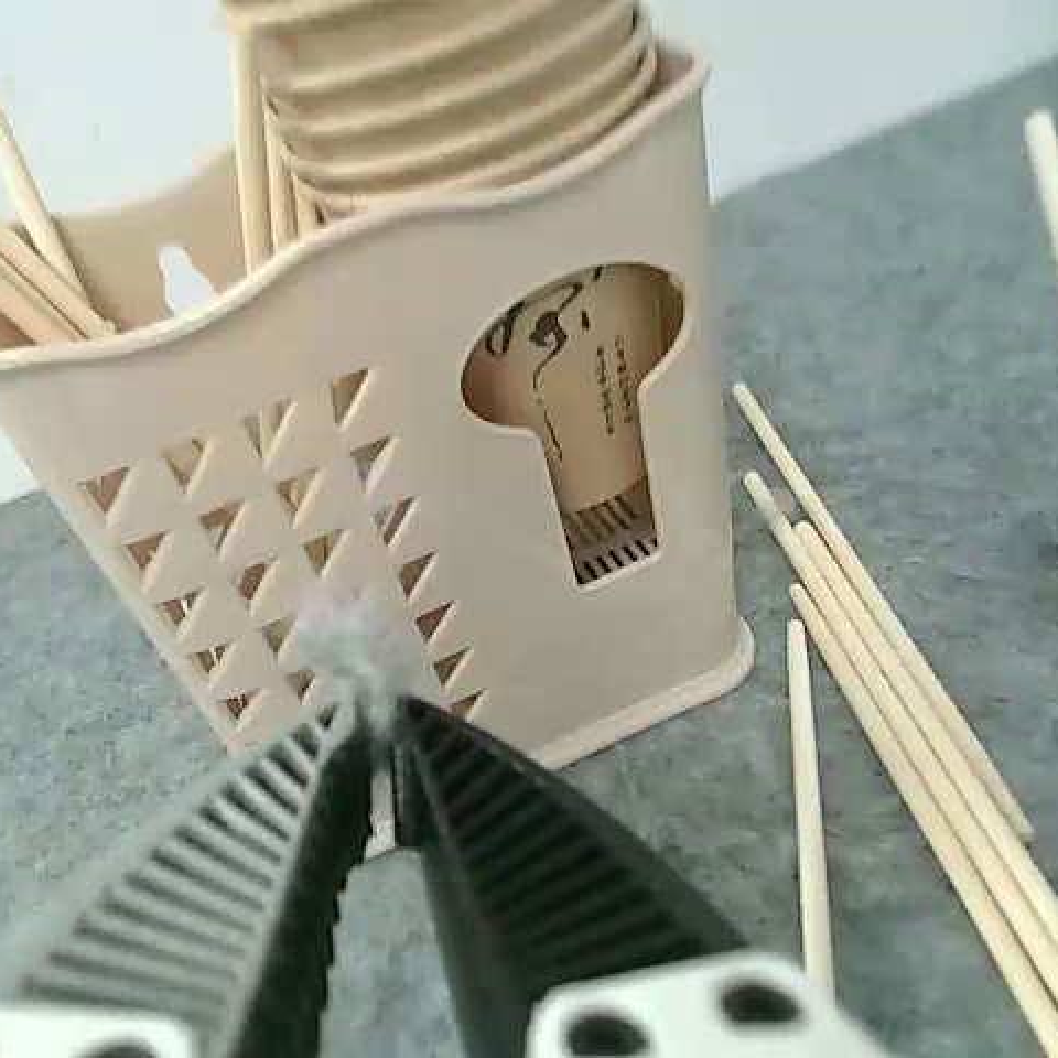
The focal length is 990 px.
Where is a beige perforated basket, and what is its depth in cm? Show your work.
Pixel: (366, 441)
Edge pixels: (77, 537), (720, 382)
Apparent size = √((720 - 77)² + (537 - 382)²) = 661 px
True size ≈ 13.4 cm
Depth = focal length × true size / apparent size = 990 × 13.4 / 661 = 20.1 cm
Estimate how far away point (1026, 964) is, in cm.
19.9
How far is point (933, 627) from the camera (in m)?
0.27
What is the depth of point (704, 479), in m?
0.23
